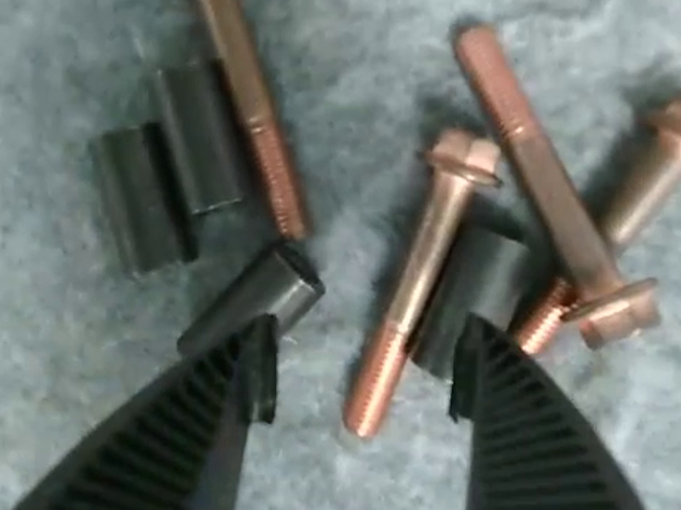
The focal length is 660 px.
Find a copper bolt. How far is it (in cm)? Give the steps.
Pixel: (461, 158)
Endpoints: (344, 411), (477, 137)
Span in the image = √((477 − 344)² + (411 − 137)²) = 305 px
Physical span ≈ 7.1 cm
Distance from the camera = focal length × physical span ÷ span in the image = 660 × 7.1 ÷ 305 = 15.4 cm
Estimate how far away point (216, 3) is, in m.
0.155
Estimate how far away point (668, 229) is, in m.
0.150
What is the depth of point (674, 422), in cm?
15.0
